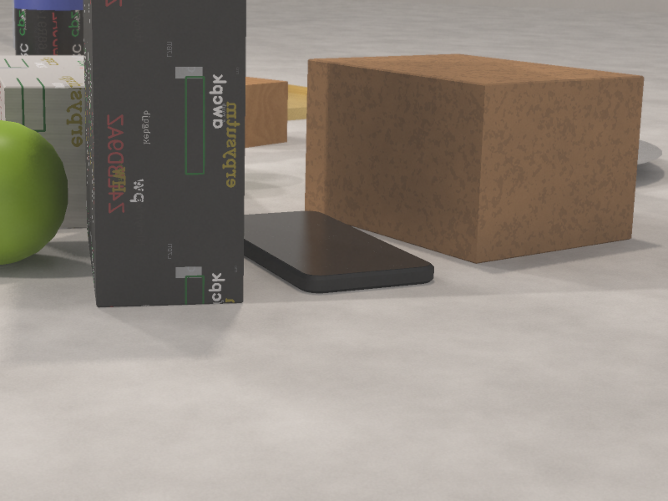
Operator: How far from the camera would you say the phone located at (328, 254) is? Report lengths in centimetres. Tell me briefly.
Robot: Looks like 62.4 cm.
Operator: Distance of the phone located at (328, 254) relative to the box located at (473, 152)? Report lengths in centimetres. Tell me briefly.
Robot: Around 8.8 cm, point to point.
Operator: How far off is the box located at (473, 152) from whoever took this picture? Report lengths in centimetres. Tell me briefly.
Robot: 63.8 cm.
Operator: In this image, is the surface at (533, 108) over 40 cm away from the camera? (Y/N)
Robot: Y
